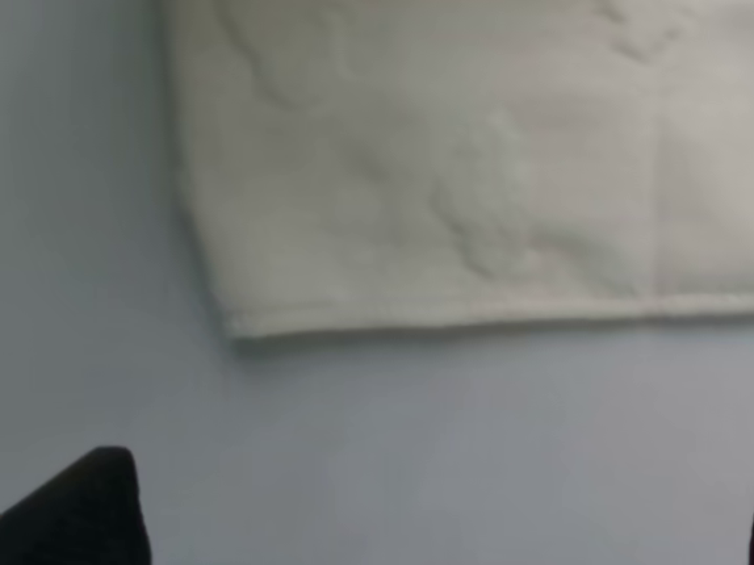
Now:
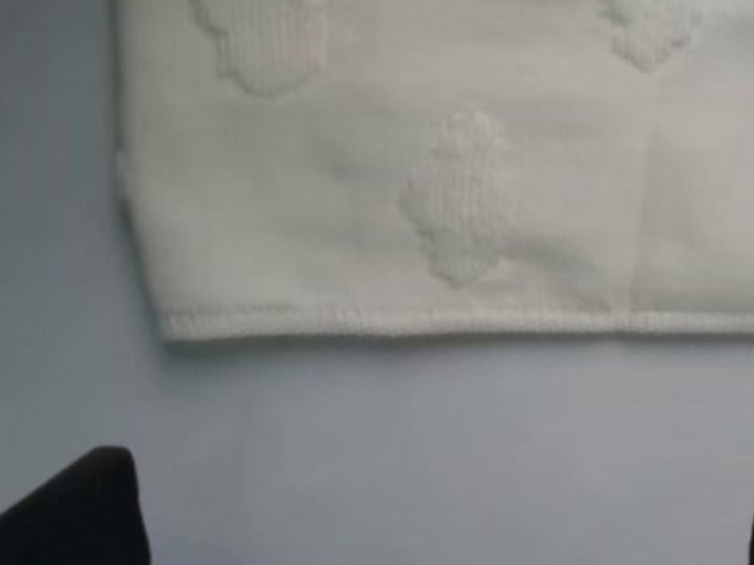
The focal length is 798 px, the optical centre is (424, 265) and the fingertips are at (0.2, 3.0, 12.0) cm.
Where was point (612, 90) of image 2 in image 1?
[613, 82]
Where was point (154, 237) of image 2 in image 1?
[212, 242]
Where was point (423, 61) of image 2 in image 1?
[437, 68]
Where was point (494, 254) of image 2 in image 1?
[522, 245]
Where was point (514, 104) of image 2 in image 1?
[524, 103]
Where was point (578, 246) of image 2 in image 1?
[598, 234]
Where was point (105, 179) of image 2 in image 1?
[167, 193]
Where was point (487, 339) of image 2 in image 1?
[523, 327]
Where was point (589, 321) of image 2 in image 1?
[617, 306]
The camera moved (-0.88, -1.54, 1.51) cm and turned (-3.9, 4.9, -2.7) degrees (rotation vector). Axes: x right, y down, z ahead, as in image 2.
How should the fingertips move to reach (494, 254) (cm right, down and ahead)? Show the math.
In image 1: (522, 245)
Lens distortion: small
With the camera's turn undone = (522, 245) rotated by (3.9, -4.9, 2.7) degrees = (456, 194)
Parallax in y = 194 - 254 = -60 px
Pixels from centre = 194 - 265 = -71 px
Depth = (focal length * move down - pixels from centre * move ahead) / parallax = (798 * (-1.54) - (-71) * 1.51) / (-60) = (-1228.92 - (-107.21)) / (-60) = -1121.71 / (-60) = 18.7 cm
Right of the camera = (x - centre x) * depth / focal length = (494 - 424) * 18.7 / 798 = 1.6 cm
Down from the camera = (y - centre y) * depth / focal length = (254 - 265) * 18.7 / 798 = -0.3 cm
From the fingertips = (right, down, depth) - fingertips = (1.6, -0.3, 18.7) - (0.2, 3.0, 12.0) = (1.4, -3.3, 6.7) cm
Between the fingers? no
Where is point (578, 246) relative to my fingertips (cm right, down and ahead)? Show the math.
In image 1: (598, 234)
Lens distortion: small
With the camera's turn undone = (598, 234) rotated by (3.9, -4.9, 2.7) degrees = (531, 187)
Parallax in y = 187 - 246 = -59 px
Pixels from centre = 187 - 265 = -78 px
Depth = (focal length * move down - pixels from centre * move ahead) / parallax = (798 * (-1.54) - (-78) * 1.51) / (-59) = (-1228.92 - (-117.78)) / (-59) = -1111.14 / (-59) = 18.8 cm
Right of the camera = (x - centre x) * depth / focal length = (578 - 424) * 18.8 / 798 = 3.6 cm
Down from the camera = (y - centre y) * depth / focal length = (246 - 265) * 18.8 / 798 = -0.4 cm
From the fingertips = (right, down, depth) - fingertips = (3.6, -0.4, 18.8) - (0.2, 3.0, 12.0) = (3.4, -3.4, 6.8) cm
Between the fingers? no
